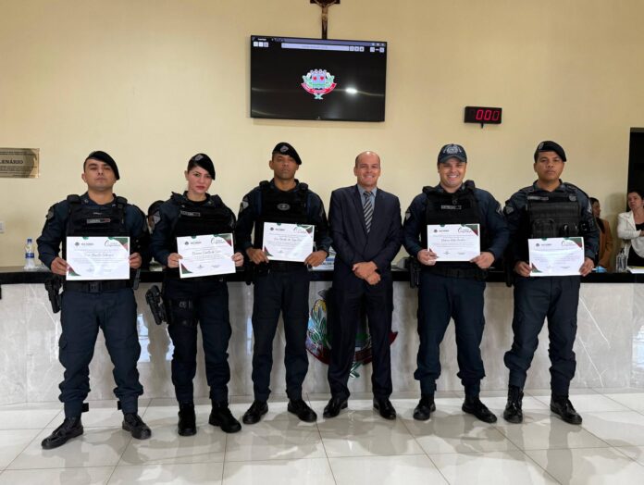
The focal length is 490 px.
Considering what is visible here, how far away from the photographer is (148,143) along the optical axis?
15.1 ft

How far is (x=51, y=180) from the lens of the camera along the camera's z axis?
4551 mm

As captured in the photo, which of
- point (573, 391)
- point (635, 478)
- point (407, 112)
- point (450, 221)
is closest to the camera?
point (635, 478)

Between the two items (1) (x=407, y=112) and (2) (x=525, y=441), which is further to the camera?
(1) (x=407, y=112)

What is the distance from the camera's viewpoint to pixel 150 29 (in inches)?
178

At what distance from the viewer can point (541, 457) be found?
8.54 ft

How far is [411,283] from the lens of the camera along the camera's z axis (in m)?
3.16

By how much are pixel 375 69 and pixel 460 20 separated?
101 centimetres

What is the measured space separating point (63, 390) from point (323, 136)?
3095 millimetres

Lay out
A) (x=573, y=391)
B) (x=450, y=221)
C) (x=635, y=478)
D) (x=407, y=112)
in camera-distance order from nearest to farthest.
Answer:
(x=635, y=478) < (x=450, y=221) < (x=573, y=391) < (x=407, y=112)

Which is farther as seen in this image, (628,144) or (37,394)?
(628,144)

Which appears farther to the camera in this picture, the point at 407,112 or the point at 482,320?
the point at 407,112

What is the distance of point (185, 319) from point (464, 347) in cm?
174

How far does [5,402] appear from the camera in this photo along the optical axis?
130 inches

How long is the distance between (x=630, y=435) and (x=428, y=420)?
1.17 meters

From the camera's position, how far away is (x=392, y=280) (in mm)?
3328

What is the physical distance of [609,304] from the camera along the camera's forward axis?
3.78m

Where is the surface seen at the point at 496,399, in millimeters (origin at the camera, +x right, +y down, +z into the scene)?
(1241, 1116, 3510)

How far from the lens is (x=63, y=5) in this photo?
4438 mm

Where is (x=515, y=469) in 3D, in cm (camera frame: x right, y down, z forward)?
(97, 114, 247)

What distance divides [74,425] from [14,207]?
2.62 metres

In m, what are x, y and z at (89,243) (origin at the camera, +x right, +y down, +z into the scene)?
(-1.30, 0.01, 2.75)

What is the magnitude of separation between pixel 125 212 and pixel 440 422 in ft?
7.52
